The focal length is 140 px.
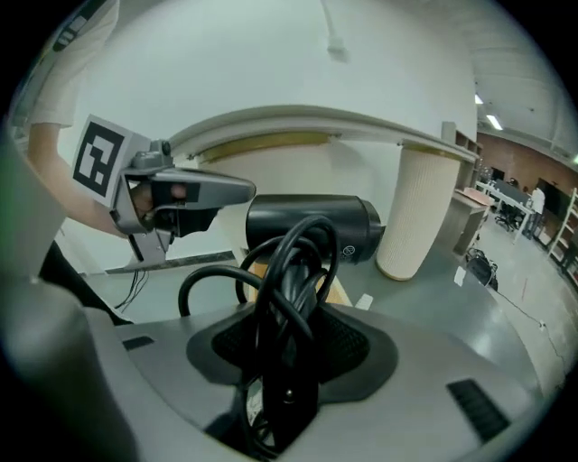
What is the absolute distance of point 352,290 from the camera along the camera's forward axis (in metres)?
0.721

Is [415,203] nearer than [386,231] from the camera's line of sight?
Yes

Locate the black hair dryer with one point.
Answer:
[302,207]

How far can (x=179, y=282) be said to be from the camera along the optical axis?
0.825 meters

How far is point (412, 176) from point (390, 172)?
0.471m

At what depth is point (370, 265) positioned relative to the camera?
2.752 ft

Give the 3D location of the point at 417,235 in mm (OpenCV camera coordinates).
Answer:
(613, 9, 516)

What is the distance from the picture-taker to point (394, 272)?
0.695 metres

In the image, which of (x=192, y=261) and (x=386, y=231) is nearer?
(x=386, y=231)

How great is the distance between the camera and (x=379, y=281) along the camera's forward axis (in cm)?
73.4

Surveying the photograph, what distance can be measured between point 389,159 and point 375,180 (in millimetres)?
188

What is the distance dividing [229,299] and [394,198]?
1.078m

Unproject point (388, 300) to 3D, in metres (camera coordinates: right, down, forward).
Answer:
(0.555, 0.378, 0.625)

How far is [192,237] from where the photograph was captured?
0.890 m

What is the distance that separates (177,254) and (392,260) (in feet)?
5.068

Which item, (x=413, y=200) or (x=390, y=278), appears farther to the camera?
(x=390, y=278)

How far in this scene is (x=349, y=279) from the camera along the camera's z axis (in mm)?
781

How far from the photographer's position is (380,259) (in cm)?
77.3
